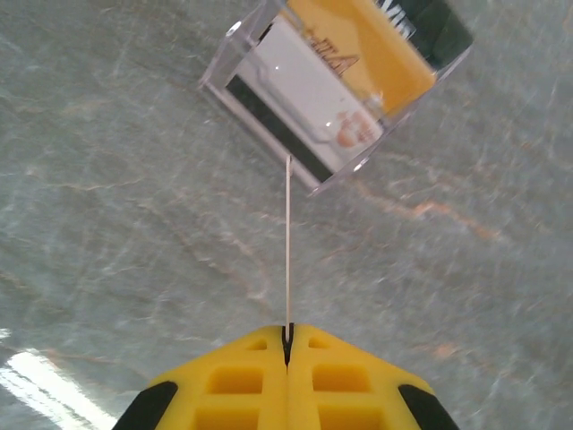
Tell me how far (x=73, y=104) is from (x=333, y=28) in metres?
0.156

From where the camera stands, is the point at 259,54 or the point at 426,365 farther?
the point at 426,365

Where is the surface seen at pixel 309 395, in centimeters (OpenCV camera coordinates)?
(0.5, 3.1, 6.0)

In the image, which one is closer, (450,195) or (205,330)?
(205,330)

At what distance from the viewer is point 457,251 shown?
0.279 m

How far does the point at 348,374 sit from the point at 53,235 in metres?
0.195

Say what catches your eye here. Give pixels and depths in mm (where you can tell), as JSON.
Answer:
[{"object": "white card", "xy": [304, 90], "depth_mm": 202}, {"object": "clear stand", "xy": [337, 81]}, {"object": "black card", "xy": [439, 22], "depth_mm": 199}, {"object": "orange card", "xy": [367, 45], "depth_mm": 197}]

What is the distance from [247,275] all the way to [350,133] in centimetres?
11.0

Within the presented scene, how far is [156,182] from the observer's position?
0.216 meters

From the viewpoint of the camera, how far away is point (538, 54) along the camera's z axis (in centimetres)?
30.6

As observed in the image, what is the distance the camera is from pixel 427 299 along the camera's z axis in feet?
0.887

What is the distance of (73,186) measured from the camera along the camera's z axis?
203mm

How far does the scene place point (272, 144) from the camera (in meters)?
0.233

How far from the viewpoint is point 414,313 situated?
26.7 cm

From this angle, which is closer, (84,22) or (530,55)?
(84,22)

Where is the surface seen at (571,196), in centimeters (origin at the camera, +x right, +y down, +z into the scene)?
(26.1, -1.7, 31.5)

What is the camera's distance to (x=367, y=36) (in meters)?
0.195

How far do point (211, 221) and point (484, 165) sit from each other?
0.739 feet
